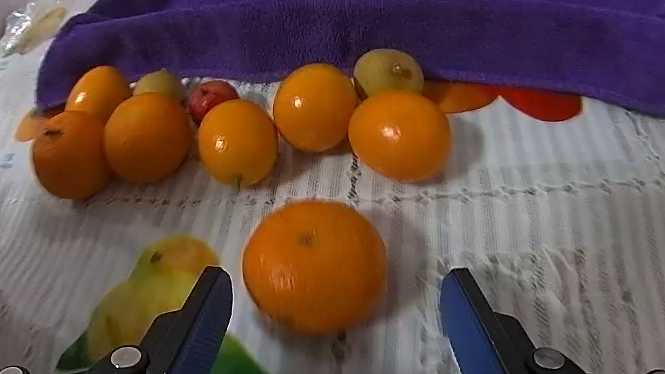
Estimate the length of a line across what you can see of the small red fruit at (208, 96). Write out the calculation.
Real span ~ 2.2 cm
Edge pixels: (188, 110), (229, 83)
Apparent span = sqrt((229 - 188)**2 + (110 - 83)**2) = 49 px
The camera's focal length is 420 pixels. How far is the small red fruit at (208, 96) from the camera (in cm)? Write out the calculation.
Depth = focal length * real span / apparent span = 420 * 2.2 / 49 = 18.9 cm
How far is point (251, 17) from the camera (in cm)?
17.8
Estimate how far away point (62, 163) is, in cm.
15.4
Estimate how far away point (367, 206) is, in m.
0.148
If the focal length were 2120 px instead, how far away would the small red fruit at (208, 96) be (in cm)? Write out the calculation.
Depth = focal length * real span / apparent span = 2120 * 2.2 / 49 = 95.2 cm
